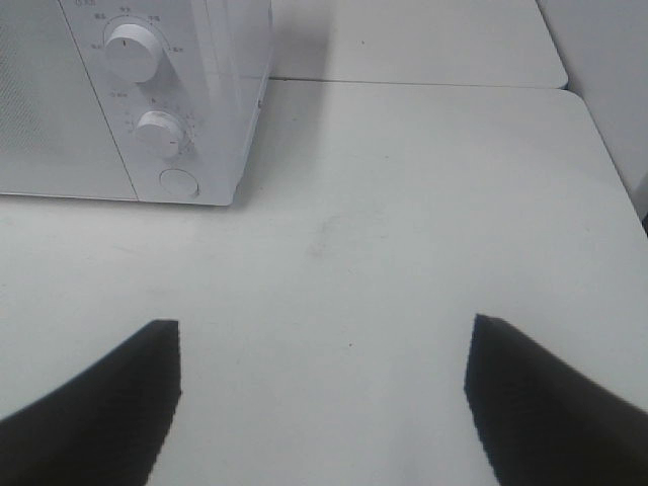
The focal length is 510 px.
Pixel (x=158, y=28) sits 36.1 centimetres from the camera.
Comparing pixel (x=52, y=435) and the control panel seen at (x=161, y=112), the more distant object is the control panel seen at (x=161, y=112).
